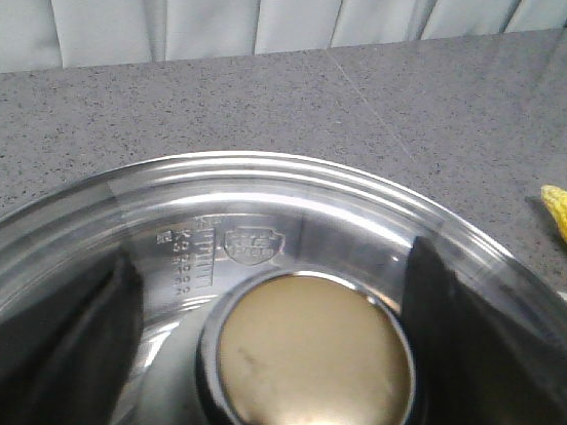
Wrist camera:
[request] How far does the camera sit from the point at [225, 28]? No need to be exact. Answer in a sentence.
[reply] The image puts the point at [225, 28] at a depth of 50 cm.
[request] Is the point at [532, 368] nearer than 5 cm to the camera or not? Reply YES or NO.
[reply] NO
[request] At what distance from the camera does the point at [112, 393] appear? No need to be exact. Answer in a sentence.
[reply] From the viewpoint of this photo, the point at [112, 393] is 10 cm away.
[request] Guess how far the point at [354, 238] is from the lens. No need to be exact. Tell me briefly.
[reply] The point at [354, 238] sits 21 cm from the camera.
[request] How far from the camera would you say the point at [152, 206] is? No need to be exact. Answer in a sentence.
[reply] In camera coordinates, the point at [152, 206] has a depth of 20 cm.
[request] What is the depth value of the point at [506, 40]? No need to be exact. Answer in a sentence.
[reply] The camera's distance to the point at [506, 40] comes out to 65 cm.
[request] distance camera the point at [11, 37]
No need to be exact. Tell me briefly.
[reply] The point at [11, 37] is at a depth of 42 cm.
